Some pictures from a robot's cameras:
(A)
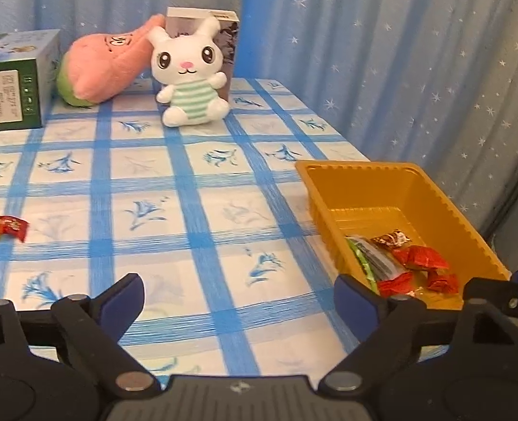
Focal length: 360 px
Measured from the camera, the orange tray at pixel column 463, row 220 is 16.6 inches away.
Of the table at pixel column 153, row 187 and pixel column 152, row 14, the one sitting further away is pixel column 152, row 14.
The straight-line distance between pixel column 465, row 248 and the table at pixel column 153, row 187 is 16.6 inches.
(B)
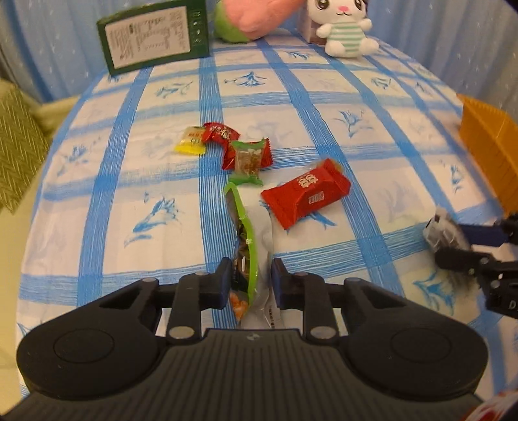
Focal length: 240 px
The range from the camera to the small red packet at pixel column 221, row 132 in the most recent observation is 9.0 inches.
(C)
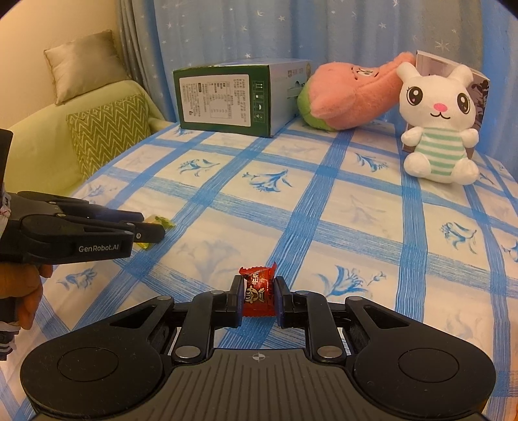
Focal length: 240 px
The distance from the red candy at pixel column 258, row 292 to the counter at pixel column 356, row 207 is 6.7 inches.
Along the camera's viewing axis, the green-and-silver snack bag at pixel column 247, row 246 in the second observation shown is 5.6 inches out.
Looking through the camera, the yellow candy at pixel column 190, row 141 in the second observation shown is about 9.2 inches away.
